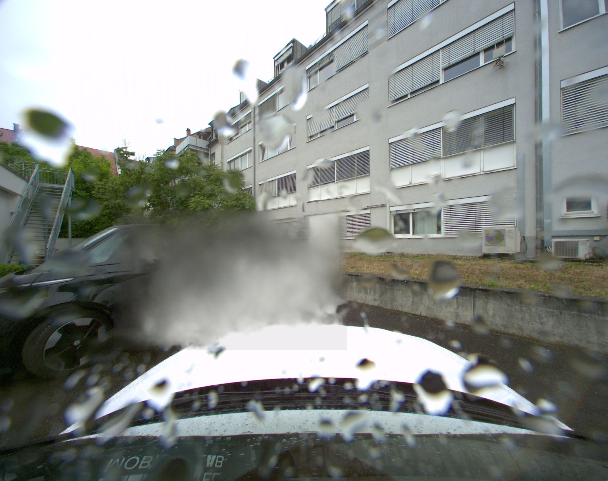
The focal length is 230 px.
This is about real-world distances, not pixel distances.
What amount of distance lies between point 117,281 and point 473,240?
1000cm

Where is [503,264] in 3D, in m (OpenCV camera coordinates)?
(5.28, 0.67, 6.16)

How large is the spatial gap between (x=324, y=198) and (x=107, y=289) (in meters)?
11.4

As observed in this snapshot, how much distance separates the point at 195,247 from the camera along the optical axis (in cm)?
390

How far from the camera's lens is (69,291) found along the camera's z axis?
2.74 metres

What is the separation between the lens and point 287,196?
1551 centimetres

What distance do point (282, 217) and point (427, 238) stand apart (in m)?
9.38

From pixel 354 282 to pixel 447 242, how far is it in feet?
18.4

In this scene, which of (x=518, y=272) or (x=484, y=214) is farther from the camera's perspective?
(x=484, y=214)

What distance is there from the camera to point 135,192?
574 inches

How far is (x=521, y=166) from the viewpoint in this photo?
7289 millimetres

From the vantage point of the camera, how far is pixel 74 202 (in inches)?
578

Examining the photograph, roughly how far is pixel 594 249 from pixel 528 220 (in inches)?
61.9

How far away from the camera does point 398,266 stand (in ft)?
20.0

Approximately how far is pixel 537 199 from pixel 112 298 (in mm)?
10565

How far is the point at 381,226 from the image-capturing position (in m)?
10.7

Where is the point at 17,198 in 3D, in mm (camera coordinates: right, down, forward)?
(-12804, -1748, 10024)

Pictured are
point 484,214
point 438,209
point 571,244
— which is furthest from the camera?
point 438,209

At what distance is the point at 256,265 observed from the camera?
4.79 meters

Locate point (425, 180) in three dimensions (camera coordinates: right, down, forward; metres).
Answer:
(4.89, -2.39, 9.51)

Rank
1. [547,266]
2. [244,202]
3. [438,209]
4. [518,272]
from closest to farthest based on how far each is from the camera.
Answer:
[518,272] < [547,266] < [438,209] < [244,202]

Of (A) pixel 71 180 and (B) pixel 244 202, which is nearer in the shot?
(B) pixel 244 202

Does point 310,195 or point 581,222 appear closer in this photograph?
point 581,222
